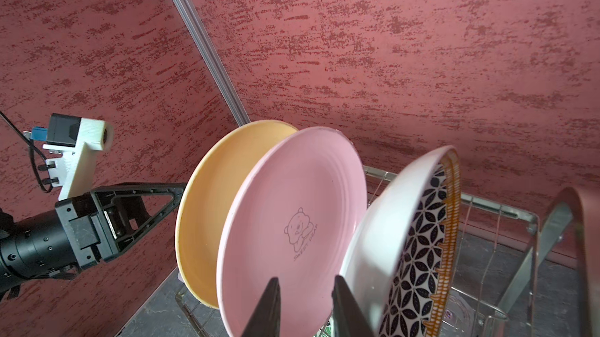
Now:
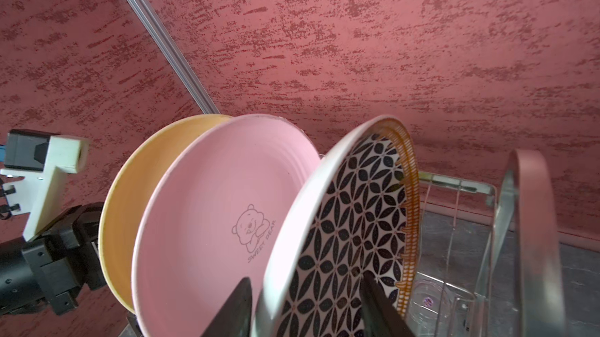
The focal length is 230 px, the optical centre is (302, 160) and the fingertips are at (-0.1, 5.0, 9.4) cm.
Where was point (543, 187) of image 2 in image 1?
out of view
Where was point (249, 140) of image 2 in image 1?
[308, 149]
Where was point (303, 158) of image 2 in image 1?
[346, 168]
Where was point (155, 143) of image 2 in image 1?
[224, 146]
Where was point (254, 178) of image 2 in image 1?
[306, 183]
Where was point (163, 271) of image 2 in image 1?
[236, 261]
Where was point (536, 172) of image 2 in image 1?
out of view
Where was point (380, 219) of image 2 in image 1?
[419, 234]
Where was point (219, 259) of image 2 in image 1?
[271, 255]
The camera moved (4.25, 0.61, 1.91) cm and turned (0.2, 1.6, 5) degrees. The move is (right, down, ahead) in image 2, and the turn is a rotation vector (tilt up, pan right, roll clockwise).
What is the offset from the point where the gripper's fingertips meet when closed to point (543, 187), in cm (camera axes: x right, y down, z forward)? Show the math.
In image 1: out of view, so can't triangulate
Depth ≈ 8.7 cm
Right of the camera = (x − centre x) × depth ÷ focal length = (543 − 302) × 8.7 ÷ 230 = 9.1 cm
Down from the camera = (y − centre y) × depth ÷ focal length = (187 − 160) × 8.7 ÷ 230 = 1.0 cm
Offset = (right, down, depth) − fingertips = (9.1, 1.0, 8.7) − (-0.1, 5.0, 9.4) = (9.2, -4.0, -0.7) cm
Between the fingers? no
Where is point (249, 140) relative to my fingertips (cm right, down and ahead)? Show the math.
In image 1: (308, 149)
Lens distortion: small
Without the rotation = (308, 149) rotated by (-0.2, -1.6, -5) degrees = (301, 150)
Shift in x = 301 − 249 = 52 px
Pixels from centre = 301 − 302 = -1 px
Depth = (focal length × move right − pixels from centre × move ahead) ÷ shift = (230 × 4.25 − (-1) × 1.91) ÷ 52 = (977.5 − (-1.91)) ÷ 52 = 979.41 ÷ 52 = 18.8 cm
Right of the camera ≈ -4.4 cm
Down from the camera ≈ -1.5 cm
Offset = (right, down, depth) − fingertips = (-4.4, -1.5, 18.8) − (-0.1, 5.0, 9.4) = (-4.3, -6.5, 9.4) cm
Between the fingers? no
